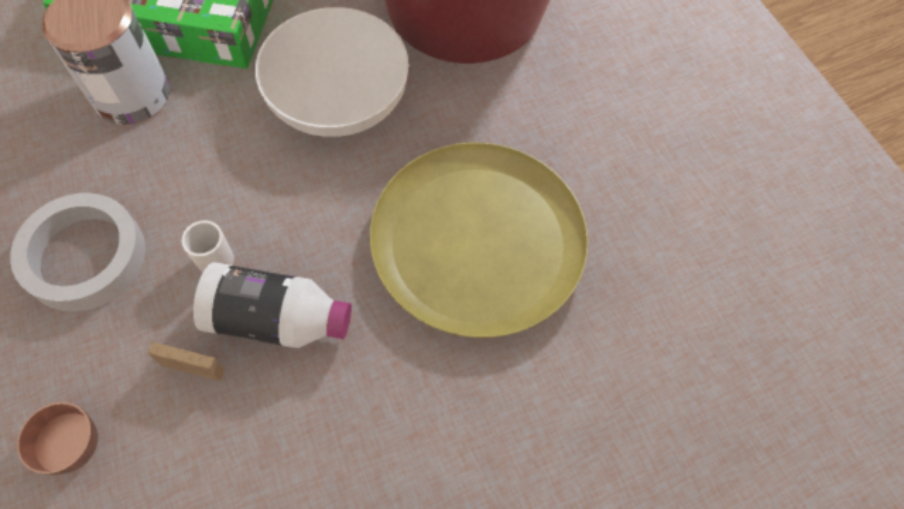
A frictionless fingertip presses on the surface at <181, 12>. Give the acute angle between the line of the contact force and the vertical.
roughly 0 degrees
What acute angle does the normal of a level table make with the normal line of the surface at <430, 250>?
roughly 0 degrees
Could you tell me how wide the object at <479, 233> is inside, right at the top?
roughly 18.8 cm
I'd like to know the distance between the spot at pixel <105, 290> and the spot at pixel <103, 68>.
roughly 19.2 cm
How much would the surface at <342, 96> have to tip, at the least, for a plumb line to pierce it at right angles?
roughly 0 degrees
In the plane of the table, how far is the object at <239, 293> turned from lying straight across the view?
roughly 10 degrees
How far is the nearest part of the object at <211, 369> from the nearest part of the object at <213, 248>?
roughly 7.5 cm
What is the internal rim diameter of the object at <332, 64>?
roughly 13.8 cm
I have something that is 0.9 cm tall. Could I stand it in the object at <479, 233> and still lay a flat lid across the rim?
yep
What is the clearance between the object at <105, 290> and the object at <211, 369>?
roughly 7.2 cm
